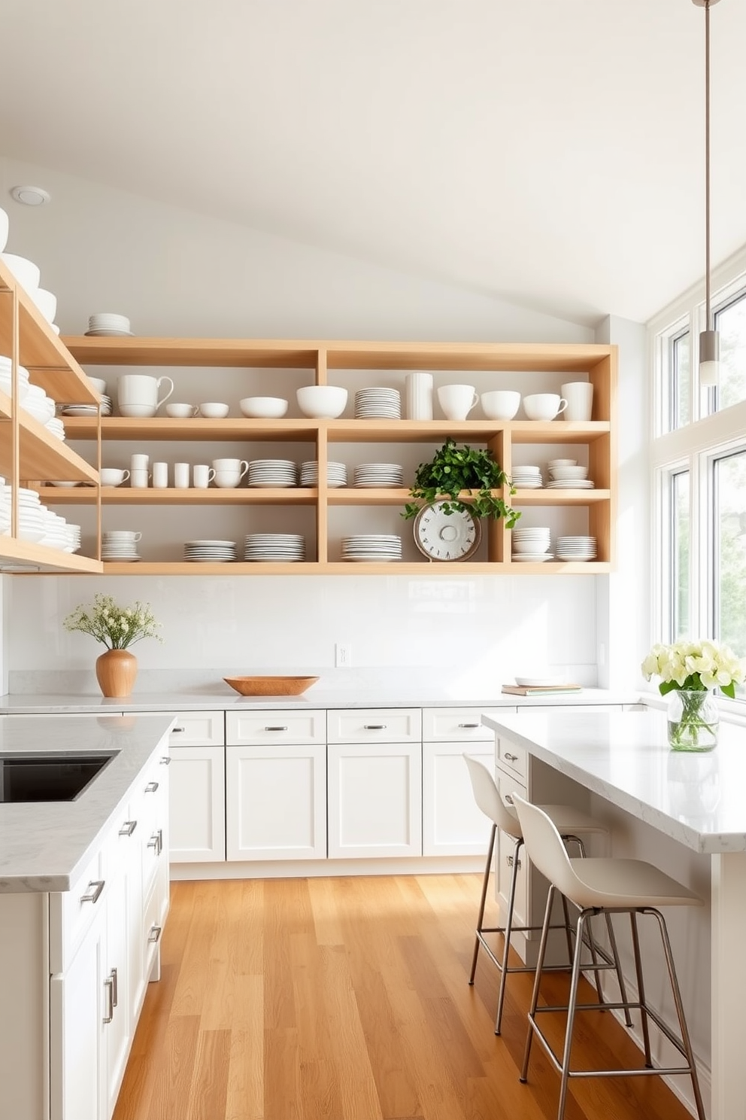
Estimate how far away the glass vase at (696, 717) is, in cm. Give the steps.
Edges: (692, 690), (692, 753)
Real size ≈ 17.9 cm
Size in pixels = 753 − 690 = 63 px
Focal length ≈ 960 px
Depth = focal length × real size ÷ size in pixels = 960 × 17.9 ÷ 63 = 272.8 cm
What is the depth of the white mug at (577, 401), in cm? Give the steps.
Edges: (577, 381), (577, 421)
Real size ≈ 20.8 cm
Size in pixels = 421 − 381 = 40 px
Depth = focal length × real size ÷ size in pixels = 960 × 20.8 ÷ 40 = 499.2 cm
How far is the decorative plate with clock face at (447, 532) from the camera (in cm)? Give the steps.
Edges: (412, 531), (481, 531)
Real size ≈ 35.6 cm
Size in pixels = 481 − 412 = 69 px
Depth = focal length × real size ÷ size in pixels = 960 × 35.6 ÷ 69 = 495.3 cm
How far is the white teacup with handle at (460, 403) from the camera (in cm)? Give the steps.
Edges: (438, 400), (478, 400)
Real size ≈ 20.1 cm
Size in pixels = 478 − 438 = 40 px
Depth = focal length × real size ÷ size in pixels = 960 × 20.1 ÷ 40 = 482.4 cm
